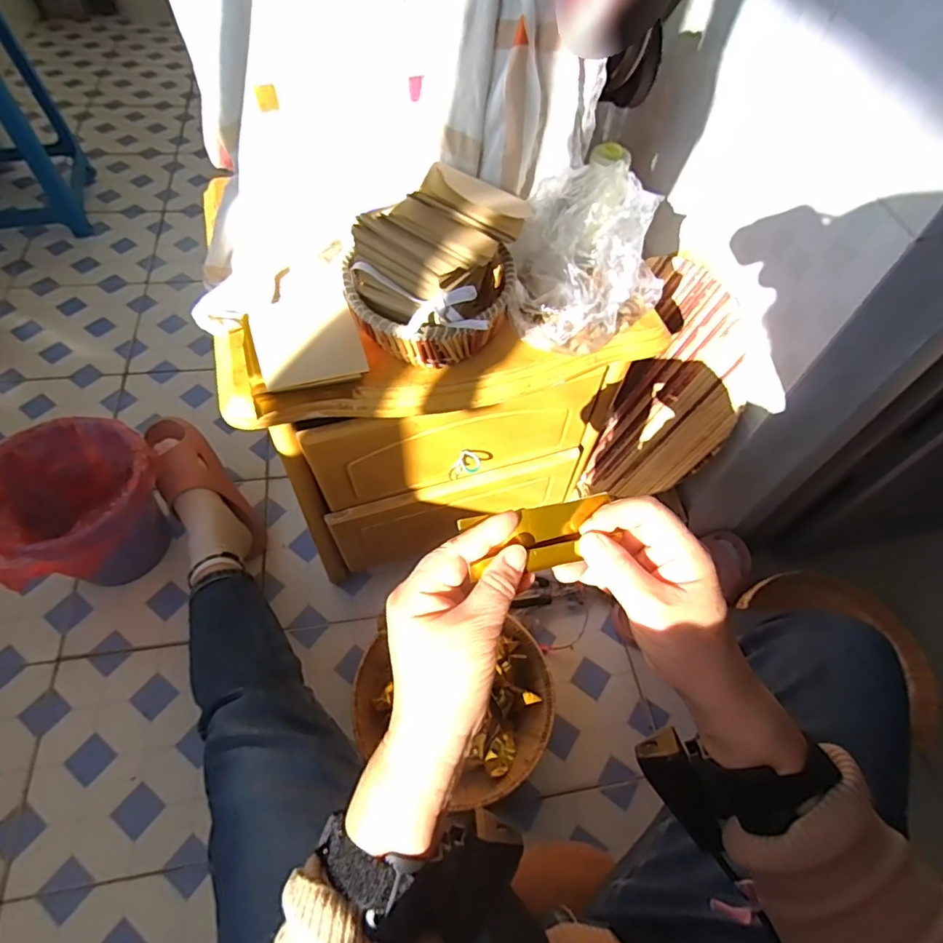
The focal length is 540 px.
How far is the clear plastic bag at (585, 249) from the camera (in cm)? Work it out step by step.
Edges: (594, 149), (594, 351)
Real size ≈ 21.8 cm
Size in the image = 351 - 149 = 202 px
Distance from the camera = focal length * real size / size in the image = 540 * 21.8 / 202 = 58.3 cm
